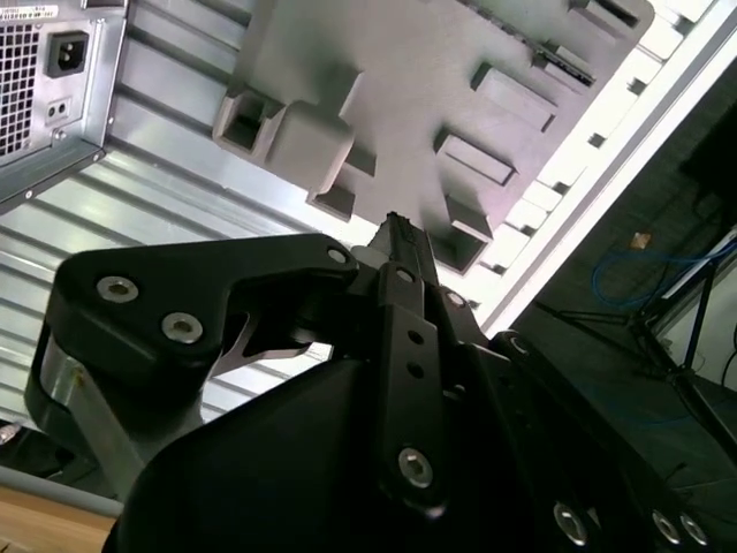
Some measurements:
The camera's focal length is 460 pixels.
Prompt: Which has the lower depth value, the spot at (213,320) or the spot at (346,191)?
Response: The spot at (213,320)

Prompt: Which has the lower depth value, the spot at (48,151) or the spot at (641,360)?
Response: The spot at (48,151)

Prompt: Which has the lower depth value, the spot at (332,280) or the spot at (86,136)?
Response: The spot at (332,280)

